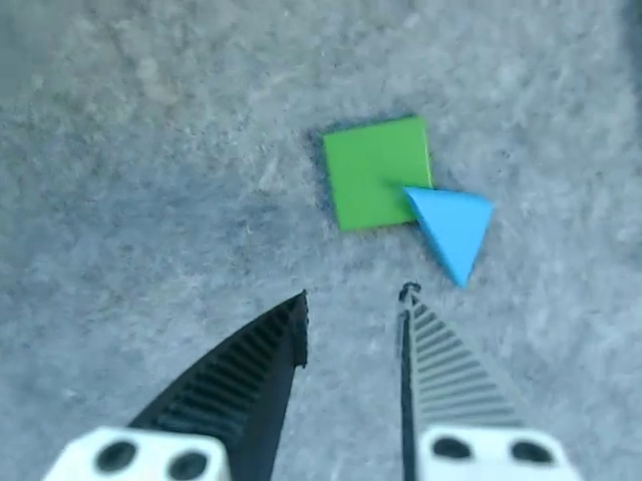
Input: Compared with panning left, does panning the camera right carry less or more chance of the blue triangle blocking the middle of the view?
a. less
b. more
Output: b
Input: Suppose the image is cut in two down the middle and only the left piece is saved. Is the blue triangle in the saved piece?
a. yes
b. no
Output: b
